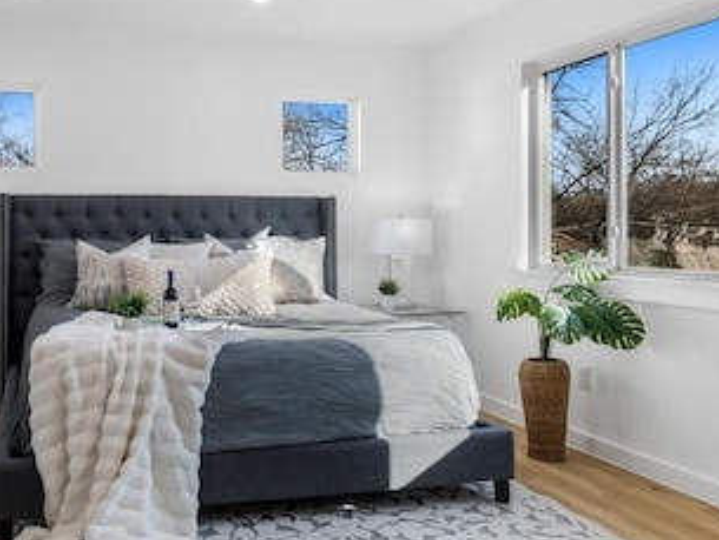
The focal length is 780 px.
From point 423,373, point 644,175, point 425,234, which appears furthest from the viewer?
point 425,234

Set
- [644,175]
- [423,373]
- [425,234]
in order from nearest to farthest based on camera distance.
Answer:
[423,373], [644,175], [425,234]

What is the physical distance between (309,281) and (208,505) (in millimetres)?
1925

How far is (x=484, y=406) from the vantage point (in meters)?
5.30

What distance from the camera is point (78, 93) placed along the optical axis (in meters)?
4.93

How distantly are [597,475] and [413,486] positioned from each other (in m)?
1.13

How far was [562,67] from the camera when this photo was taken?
470 centimetres

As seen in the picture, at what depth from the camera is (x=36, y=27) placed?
4783 mm

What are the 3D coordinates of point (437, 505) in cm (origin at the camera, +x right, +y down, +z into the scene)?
(30, 98, 347)

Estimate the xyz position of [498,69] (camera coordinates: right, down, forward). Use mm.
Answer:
(851, -1278, 5064)

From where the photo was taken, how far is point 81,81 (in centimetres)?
493

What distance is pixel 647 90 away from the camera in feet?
13.7

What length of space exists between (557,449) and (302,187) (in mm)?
2448

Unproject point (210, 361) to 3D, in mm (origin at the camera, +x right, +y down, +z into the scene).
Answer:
(-580, 352, 2979)

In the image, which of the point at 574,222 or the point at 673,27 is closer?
the point at 673,27

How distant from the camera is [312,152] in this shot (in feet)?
18.7

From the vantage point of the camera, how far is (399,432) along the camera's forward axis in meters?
3.34

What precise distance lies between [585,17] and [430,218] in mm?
1983

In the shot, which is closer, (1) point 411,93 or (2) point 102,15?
(2) point 102,15

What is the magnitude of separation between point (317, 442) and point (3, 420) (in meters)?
1.29

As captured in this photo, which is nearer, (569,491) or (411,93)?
(569,491)

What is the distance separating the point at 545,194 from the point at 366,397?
2.17m

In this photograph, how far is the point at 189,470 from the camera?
2.86 metres
